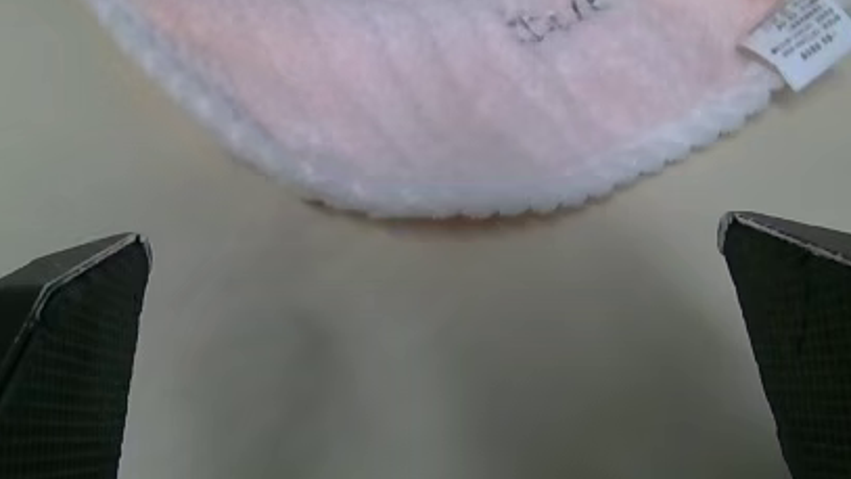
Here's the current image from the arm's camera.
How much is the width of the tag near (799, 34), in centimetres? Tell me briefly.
Probably around 2.1 centimeters.
